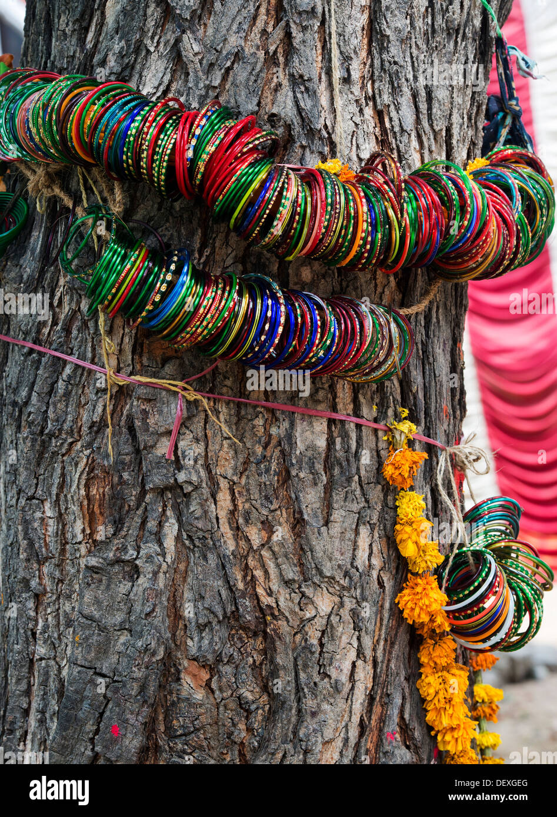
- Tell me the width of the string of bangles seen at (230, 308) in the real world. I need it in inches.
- Maybe 2.1in.
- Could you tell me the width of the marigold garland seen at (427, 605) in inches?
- Around 1.3in across.
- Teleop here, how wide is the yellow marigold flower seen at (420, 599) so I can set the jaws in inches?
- I'd estimate 1.4in.
